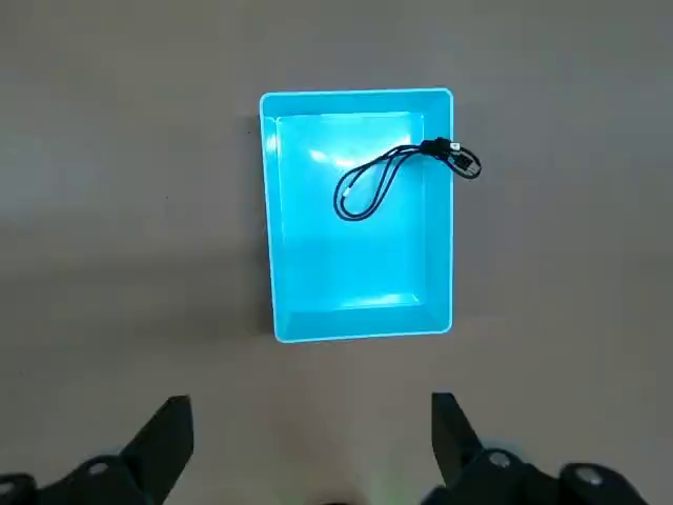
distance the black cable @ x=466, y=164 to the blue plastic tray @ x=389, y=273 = 8.3 inches
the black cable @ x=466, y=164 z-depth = 19.6 inches
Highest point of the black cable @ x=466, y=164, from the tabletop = 4.6 inches
